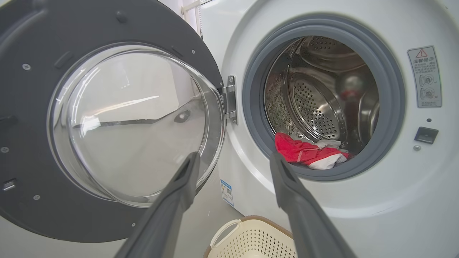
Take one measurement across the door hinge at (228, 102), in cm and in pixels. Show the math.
Physical size ~ 11.7 cm
Opposite edges: (227, 79), (229, 119)
Size in pixels = sqrt((229 - 227)**2 + (119 - 79)**2) = 40 px
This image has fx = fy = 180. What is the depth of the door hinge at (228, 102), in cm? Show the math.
Depth = focal length * physical size / size in pixels = 180 * 11.7 / 40 = 52.6 cm
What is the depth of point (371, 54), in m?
0.253
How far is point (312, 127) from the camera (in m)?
0.759
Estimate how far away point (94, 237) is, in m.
0.308
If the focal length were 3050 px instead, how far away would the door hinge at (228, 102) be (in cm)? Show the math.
Depth = focal length * physical size / size in pixels = 3050 * 11.7 / 40 = 892.1 cm
